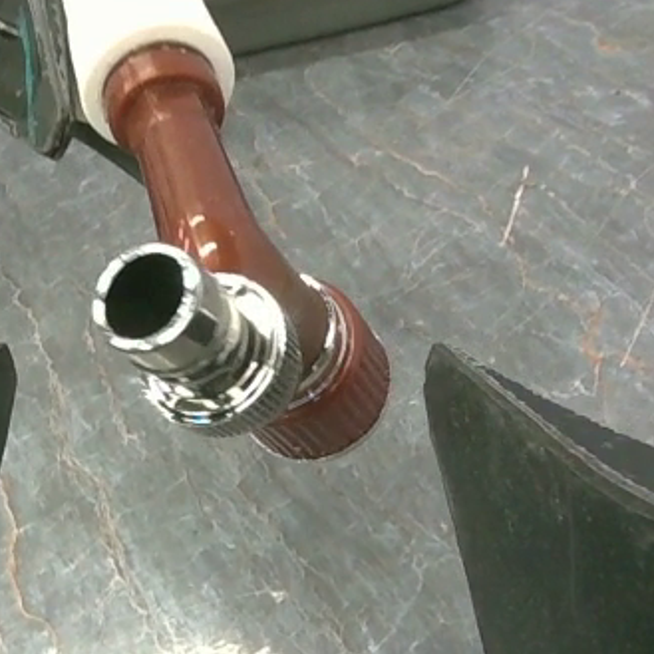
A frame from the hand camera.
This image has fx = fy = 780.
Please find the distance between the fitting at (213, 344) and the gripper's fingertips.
5.0 centimetres
